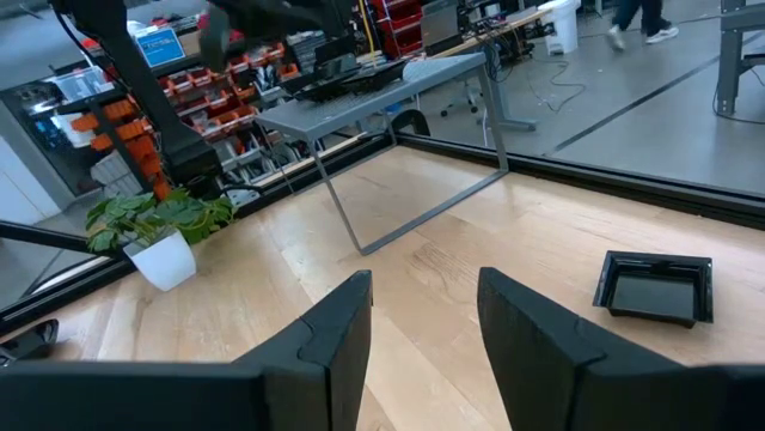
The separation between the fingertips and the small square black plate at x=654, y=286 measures 23.9cm.
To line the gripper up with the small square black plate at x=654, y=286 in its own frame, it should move 17.7cm right and 8.3cm down.
